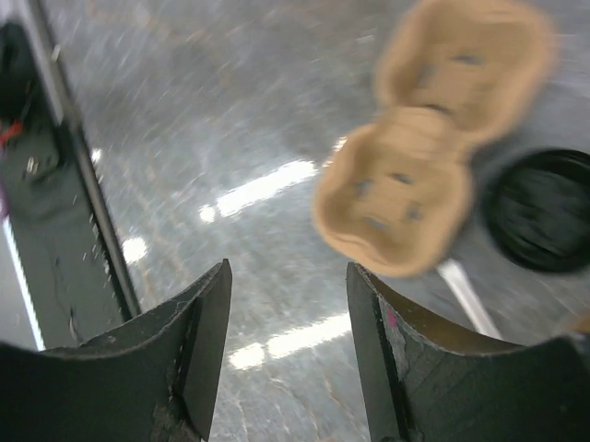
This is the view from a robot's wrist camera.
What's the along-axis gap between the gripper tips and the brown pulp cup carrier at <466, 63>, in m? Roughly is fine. 0.21 metres
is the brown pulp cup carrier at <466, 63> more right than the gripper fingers Yes
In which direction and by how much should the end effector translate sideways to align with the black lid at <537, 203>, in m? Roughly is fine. 0.19 metres to the right
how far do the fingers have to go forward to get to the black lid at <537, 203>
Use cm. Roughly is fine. 11 centimetres
